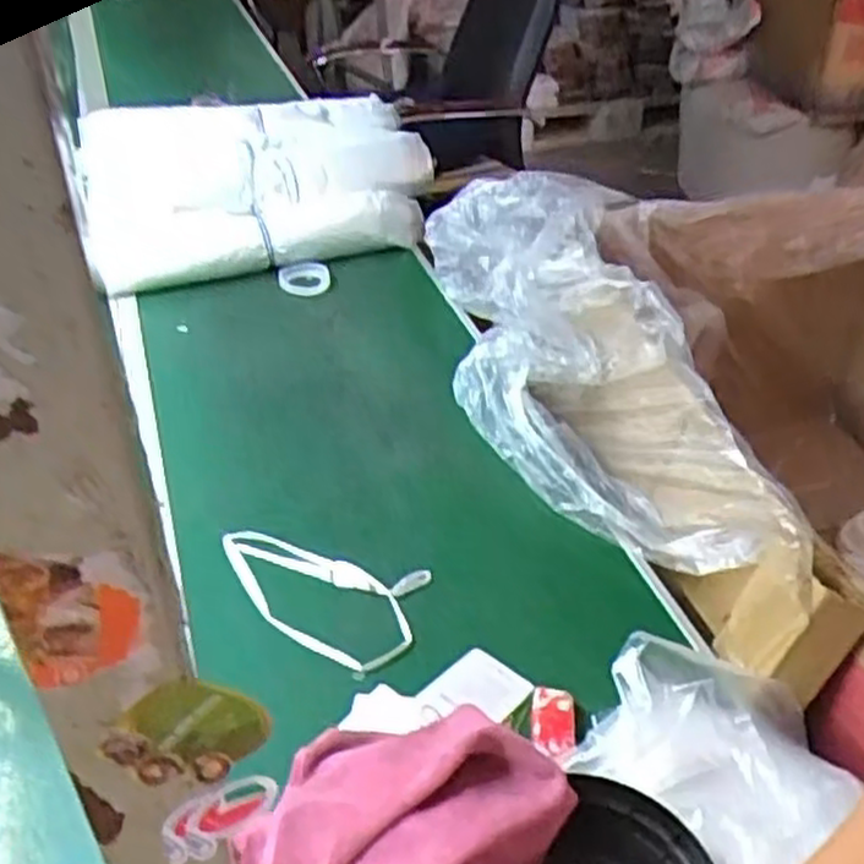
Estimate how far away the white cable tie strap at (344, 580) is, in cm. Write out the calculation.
Edges: (222, 536), (430, 583)
Real size ~ 15.2 cm
Size in pixels = sqrt((430 - 222)**2 + (583 - 536)**2) = 213 px
Focal length ~ 910 px
Depth = focal length * real size / size in pixels = 910 * 15.2 / 213 = 64.9 cm
